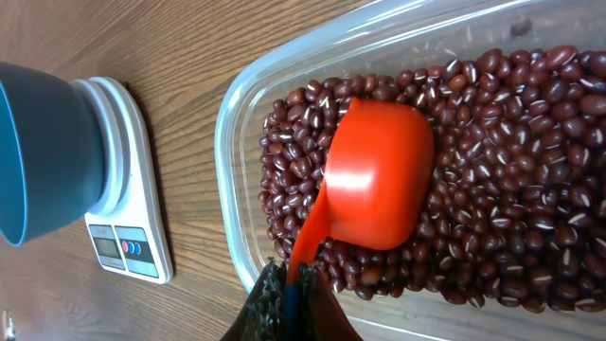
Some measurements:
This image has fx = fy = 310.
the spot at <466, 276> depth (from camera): 0.11 m
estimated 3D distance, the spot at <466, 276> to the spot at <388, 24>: 0.09 m
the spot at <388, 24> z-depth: 0.09 m
